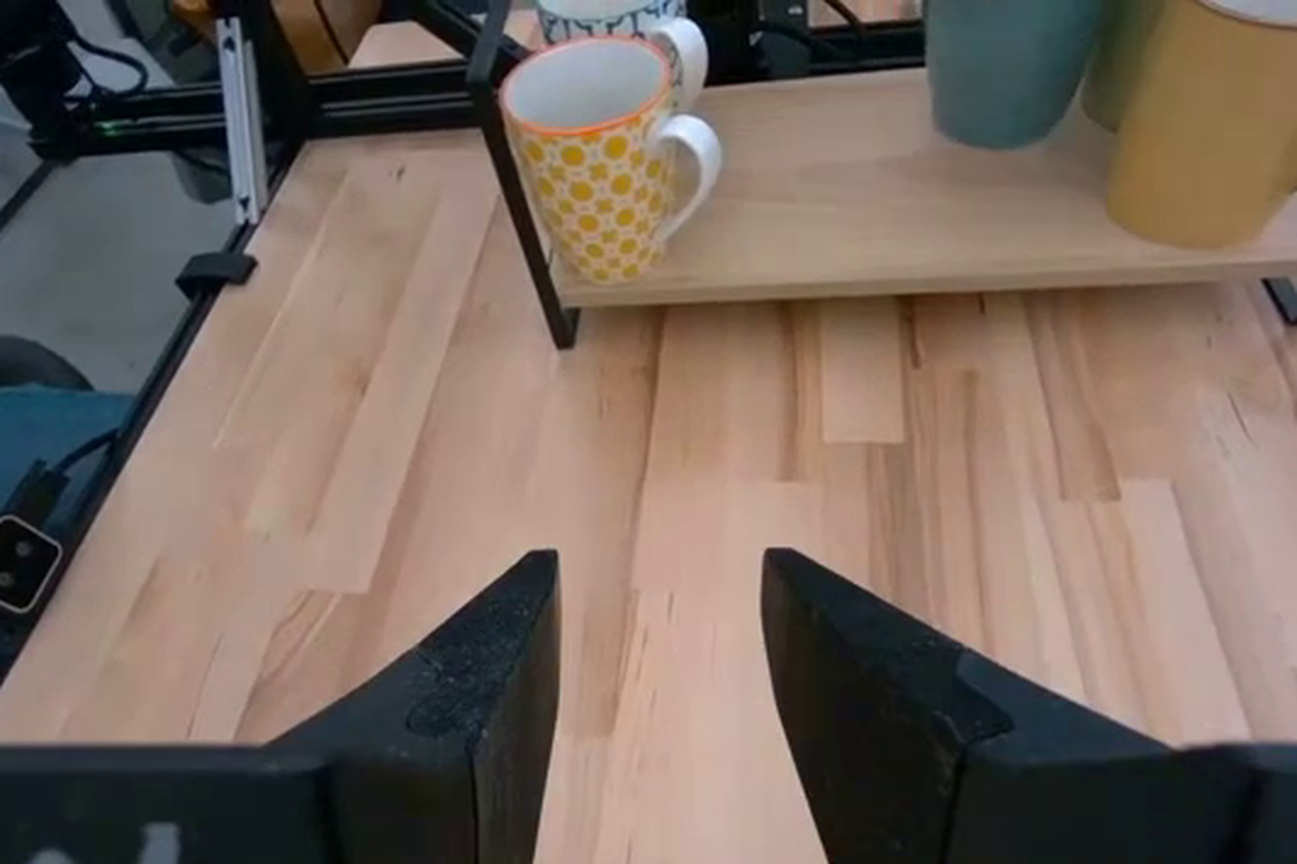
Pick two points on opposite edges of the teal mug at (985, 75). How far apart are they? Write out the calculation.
Real size ≈ 7.9 cm
Endpoints: (928, 75), (1081, 75)
Size in pixels = 1081 − 928 = 153 px
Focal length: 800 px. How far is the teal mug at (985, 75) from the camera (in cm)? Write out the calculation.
Distance from the camera = focal length × real size / size in pixels = 800 × 7.9 / 153 = 41.3 cm
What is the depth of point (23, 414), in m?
0.65
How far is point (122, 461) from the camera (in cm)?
50.4
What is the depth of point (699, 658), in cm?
36.9
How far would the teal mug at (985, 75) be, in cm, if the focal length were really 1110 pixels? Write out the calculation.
Distance from the camera = focal length × real size / size in pixels = 1110 × 7.9 / 153 = 57.3 cm
